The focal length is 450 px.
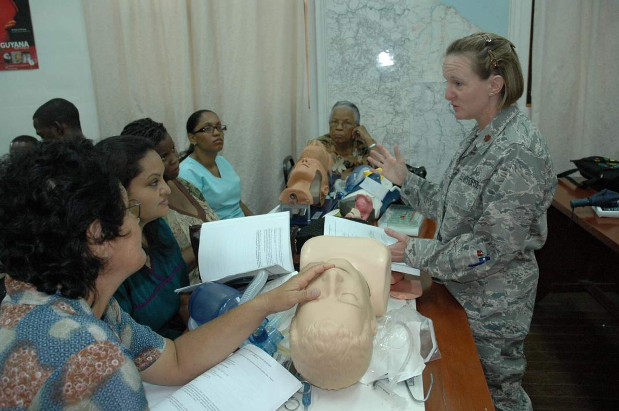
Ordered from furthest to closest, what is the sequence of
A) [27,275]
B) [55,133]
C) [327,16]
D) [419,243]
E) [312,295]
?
[327,16]
[55,133]
[419,243]
[312,295]
[27,275]

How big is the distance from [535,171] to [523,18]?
2793 mm

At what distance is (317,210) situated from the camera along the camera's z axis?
2.69 meters

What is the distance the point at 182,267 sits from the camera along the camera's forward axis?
1.70 metres

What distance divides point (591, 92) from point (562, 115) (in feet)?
0.91

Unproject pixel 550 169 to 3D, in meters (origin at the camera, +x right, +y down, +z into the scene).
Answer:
(0.83, -0.12, 1.57)

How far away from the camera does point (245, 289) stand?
4.87 ft

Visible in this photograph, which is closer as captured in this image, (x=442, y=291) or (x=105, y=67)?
(x=442, y=291)

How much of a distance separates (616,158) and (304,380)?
3.72m

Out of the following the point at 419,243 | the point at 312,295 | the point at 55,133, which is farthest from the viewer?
the point at 55,133

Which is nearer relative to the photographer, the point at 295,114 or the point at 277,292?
the point at 277,292

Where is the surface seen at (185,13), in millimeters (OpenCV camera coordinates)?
(-1092, -1693, 3955)

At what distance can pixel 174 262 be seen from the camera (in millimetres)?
1664

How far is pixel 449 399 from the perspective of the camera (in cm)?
113

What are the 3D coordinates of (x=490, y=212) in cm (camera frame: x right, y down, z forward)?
(60, 2, 151)

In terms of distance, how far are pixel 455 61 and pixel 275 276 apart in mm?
1036

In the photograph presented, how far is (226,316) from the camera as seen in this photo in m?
1.24

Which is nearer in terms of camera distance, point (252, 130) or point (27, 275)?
point (27, 275)

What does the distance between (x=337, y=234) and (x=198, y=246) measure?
529 mm

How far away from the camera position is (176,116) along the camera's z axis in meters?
4.16

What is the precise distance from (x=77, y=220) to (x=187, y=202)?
1.46 m

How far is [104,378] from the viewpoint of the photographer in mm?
806

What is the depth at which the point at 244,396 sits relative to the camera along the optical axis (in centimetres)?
108
